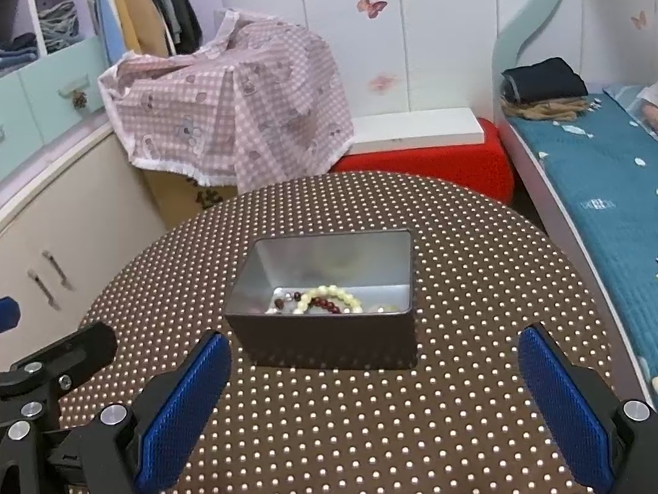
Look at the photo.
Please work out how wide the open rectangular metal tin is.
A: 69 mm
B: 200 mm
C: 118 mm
C: 118 mm
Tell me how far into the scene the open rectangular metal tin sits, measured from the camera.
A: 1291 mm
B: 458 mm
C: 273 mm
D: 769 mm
C: 273 mm
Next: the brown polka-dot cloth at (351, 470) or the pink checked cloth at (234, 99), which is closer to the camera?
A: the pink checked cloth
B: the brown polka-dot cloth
B: the brown polka-dot cloth
